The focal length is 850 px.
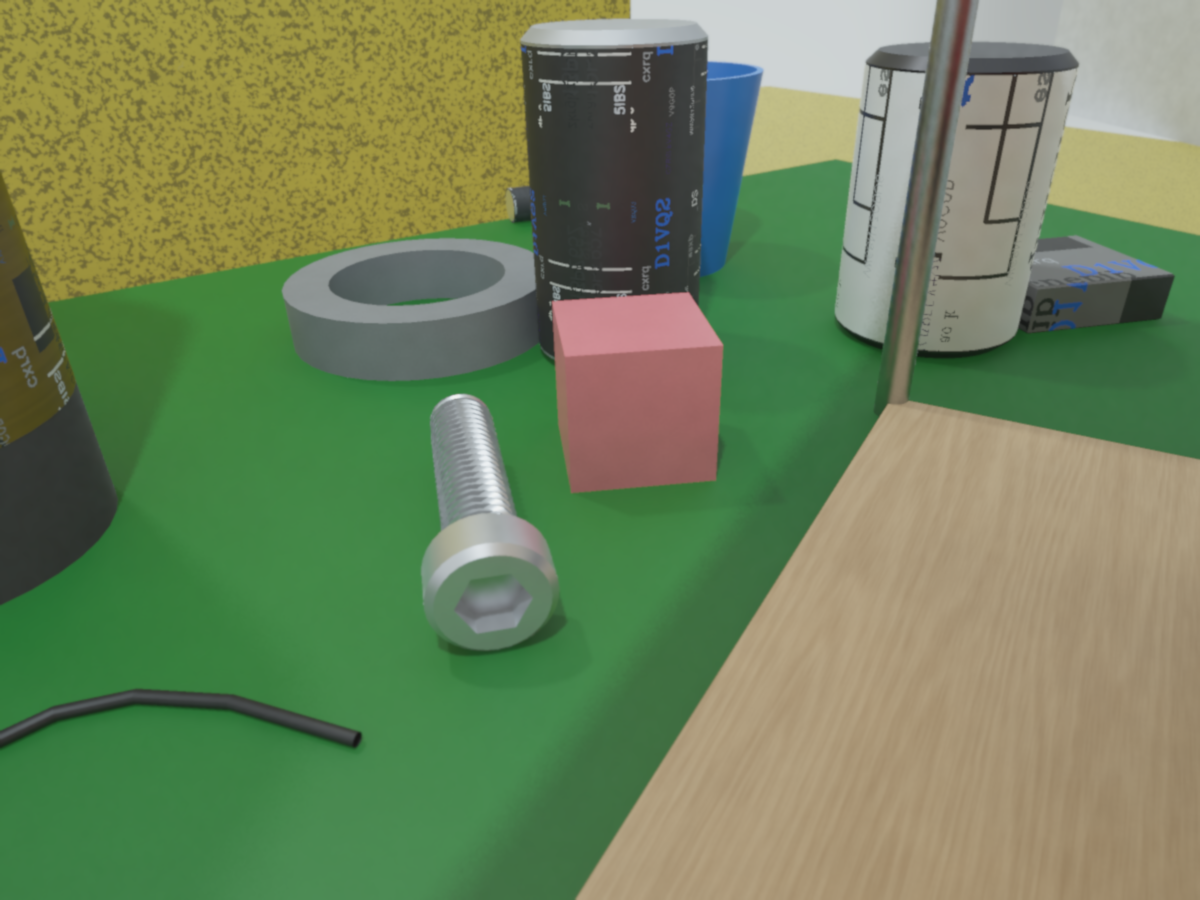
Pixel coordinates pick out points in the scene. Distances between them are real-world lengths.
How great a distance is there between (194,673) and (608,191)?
197 millimetres

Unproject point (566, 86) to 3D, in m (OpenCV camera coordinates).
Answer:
(-0.011, -0.120, 0.283)

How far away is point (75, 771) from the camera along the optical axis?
0.175m

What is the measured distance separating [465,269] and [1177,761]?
33.3 centimetres

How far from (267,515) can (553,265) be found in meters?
0.136

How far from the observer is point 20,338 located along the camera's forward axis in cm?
21.4

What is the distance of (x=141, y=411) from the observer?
0.317 m

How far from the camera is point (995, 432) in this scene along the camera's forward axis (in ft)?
0.910

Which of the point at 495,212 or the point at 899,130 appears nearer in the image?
the point at 899,130

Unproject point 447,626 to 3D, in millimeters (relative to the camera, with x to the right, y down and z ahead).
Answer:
(-35, 40, 194)

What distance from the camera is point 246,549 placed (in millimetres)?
240

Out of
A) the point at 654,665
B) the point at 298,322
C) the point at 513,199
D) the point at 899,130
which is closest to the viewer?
the point at 654,665

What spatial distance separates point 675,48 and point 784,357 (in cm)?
12.6

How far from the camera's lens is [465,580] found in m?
0.189

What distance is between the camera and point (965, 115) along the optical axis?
295 mm

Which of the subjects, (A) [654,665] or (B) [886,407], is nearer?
(A) [654,665]

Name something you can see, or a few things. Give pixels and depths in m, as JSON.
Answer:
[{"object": "can", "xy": [977, 199], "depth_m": 0.307}]

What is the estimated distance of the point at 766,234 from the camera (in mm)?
501
